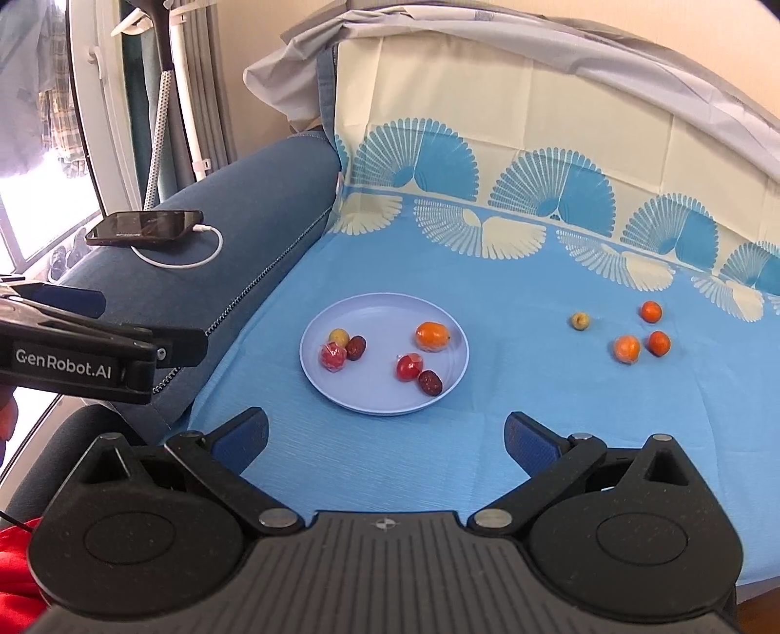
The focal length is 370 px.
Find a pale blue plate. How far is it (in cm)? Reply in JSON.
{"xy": [341, 386], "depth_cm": 40.6}
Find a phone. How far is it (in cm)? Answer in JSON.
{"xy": [146, 227], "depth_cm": 36.0}
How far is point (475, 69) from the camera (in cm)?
57.0
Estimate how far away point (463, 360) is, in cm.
41.5
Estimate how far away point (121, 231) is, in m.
0.352
